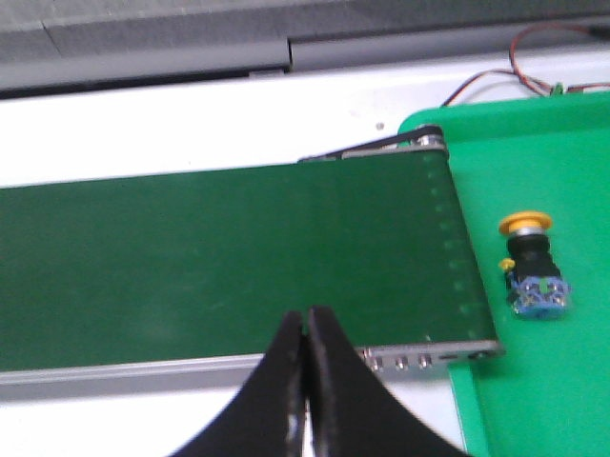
* **true distance the green conveyor belt at (218, 258) to the button at (531, 264):** 20.1 cm
* **true distance the surface at (165, 52) to the green tray at (534, 380):** 37.8 cm
* **true distance the surface at (268, 136) to the surface at (497, 231):** 20.7 cm
* **true distance the surface at (389, 324) to the surface at (318, 162):** 11.9 cm
* **true distance the surface at (79, 314) to the surface at (262, 155):** 19.6 cm
* **z offset the surface at (497, 231) from the surface at (389, 324):** 8.5 cm
* **the button at (531, 264) depth (from camera):** 30.6 cm
